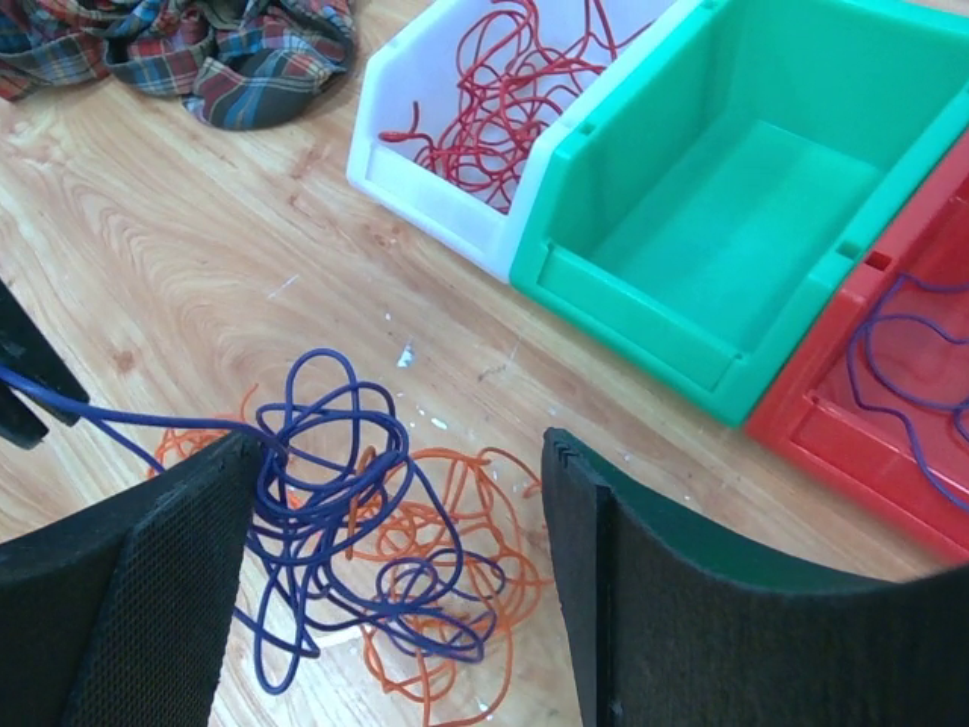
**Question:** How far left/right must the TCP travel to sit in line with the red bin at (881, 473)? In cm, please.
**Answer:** I'd say 16.5 cm right.

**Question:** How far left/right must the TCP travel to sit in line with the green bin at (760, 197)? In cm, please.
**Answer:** I'd say 17.5 cm right.

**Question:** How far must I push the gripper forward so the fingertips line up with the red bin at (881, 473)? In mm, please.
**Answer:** About 35 mm along the axis.

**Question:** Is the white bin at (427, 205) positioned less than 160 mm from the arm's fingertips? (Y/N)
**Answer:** N

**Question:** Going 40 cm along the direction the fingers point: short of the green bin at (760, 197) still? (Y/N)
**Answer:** N

